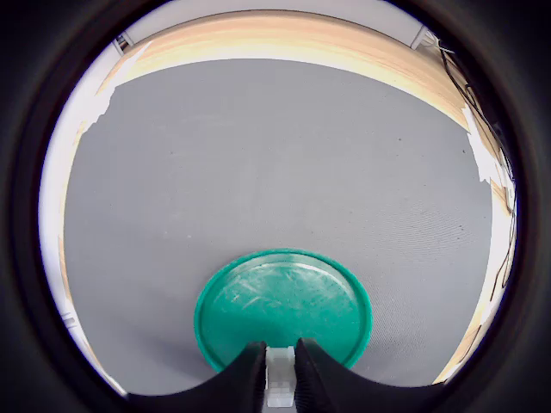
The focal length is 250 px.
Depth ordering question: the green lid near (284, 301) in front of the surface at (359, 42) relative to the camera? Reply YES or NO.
YES

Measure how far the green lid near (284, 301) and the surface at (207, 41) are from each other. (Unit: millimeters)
188 millimeters

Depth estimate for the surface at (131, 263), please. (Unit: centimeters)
11.0 centimeters

